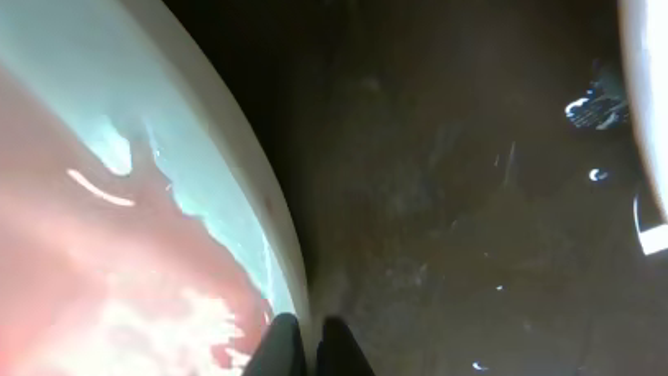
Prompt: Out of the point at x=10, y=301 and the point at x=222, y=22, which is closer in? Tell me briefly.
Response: The point at x=222, y=22 is the nearer one.

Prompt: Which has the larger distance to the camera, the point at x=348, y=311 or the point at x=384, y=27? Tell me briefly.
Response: The farther one is the point at x=348, y=311.

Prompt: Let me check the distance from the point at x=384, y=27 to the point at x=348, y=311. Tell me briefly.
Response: They're about 0.06 metres apart.

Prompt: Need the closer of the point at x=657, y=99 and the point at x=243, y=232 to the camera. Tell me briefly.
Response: The point at x=657, y=99 sits closer.

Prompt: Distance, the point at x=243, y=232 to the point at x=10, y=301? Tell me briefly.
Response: Around 0.06 metres.

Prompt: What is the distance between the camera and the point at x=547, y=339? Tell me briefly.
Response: About 0.10 metres from the camera.

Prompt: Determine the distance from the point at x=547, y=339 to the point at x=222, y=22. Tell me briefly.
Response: Somewhere around 0.08 metres.

